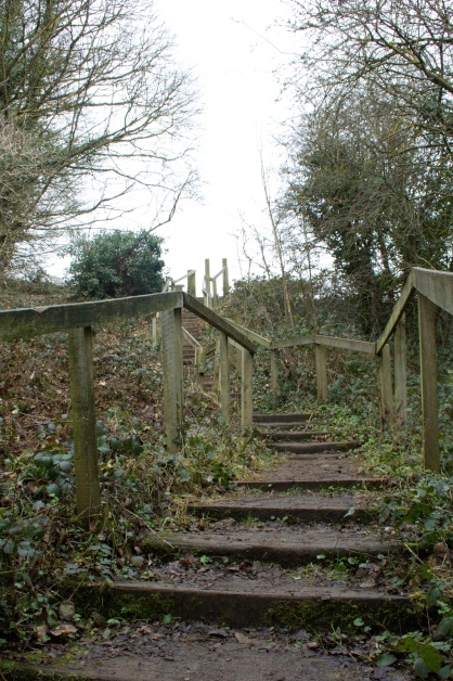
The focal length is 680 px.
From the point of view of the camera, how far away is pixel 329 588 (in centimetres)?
257

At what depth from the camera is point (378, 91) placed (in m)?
7.78

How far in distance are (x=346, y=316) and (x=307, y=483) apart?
30.0 feet

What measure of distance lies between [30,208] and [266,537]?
30.4 feet

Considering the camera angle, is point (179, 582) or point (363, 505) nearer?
point (179, 582)

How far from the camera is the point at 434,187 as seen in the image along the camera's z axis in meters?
9.01

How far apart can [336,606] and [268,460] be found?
329 cm

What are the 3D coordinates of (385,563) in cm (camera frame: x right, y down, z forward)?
(63, 89, 270)

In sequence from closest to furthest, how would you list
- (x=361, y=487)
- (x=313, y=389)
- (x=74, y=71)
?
(x=361, y=487) < (x=313, y=389) < (x=74, y=71)

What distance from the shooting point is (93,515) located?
291cm

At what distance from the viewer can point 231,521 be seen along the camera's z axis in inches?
139

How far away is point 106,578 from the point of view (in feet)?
8.63

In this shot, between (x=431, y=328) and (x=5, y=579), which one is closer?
(x=5, y=579)

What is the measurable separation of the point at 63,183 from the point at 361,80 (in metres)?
7.33

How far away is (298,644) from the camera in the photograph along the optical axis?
2.33 m

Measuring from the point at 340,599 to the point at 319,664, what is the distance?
275 millimetres

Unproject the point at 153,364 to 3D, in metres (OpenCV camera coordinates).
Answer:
(-1.16, 0.39, 10.81)

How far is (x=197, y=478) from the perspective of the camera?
3.99 metres

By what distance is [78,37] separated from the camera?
13899 millimetres

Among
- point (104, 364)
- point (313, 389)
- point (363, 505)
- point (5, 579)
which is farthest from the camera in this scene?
point (313, 389)

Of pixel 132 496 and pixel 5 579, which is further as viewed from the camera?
pixel 132 496

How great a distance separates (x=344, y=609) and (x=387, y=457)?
235 centimetres

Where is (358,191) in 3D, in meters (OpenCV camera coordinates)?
(2.13, -2.41, 11.07)
